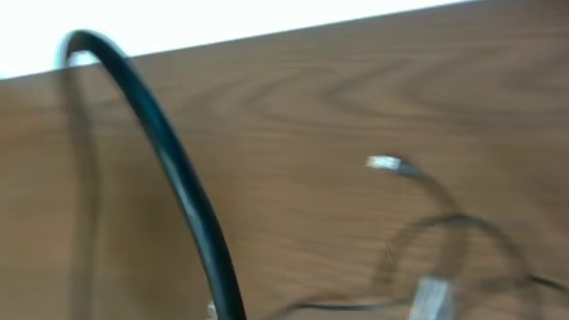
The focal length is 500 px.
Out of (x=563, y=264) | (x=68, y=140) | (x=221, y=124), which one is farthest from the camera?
(x=68, y=140)

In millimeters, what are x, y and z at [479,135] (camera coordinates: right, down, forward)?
(194, -24, 525)

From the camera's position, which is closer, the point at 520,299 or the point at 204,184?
the point at 520,299

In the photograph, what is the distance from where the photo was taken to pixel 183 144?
2.249ft

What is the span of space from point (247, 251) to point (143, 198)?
192mm

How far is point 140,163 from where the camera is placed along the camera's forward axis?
2.328 ft

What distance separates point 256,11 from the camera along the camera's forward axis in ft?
2.12

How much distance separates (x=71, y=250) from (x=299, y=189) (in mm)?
367

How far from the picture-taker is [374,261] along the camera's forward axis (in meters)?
0.52

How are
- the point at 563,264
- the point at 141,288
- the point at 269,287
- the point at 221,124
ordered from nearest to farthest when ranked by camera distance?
the point at 563,264, the point at 269,287, the point at 141,288, the point at 221,124

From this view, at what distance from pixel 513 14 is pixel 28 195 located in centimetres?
73.7

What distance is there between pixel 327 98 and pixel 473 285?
0.880 feet

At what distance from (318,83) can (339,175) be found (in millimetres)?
127

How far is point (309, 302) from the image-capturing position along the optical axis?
53.0 cm

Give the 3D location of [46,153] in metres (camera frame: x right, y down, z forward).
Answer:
(-0.403, -0.011, 0.808)

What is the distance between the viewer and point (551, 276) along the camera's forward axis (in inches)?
17.81

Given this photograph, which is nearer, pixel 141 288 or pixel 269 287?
pixel 269 287

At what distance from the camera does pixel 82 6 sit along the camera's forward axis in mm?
678

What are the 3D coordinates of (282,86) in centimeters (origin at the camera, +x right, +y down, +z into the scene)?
(-0.4, -9.4, 65.1)

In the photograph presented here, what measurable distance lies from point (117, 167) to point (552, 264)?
56.0cm

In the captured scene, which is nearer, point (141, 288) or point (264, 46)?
point (141, 288)

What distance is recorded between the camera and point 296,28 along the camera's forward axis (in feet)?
2.19

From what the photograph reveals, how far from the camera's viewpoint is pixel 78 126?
2.614ft
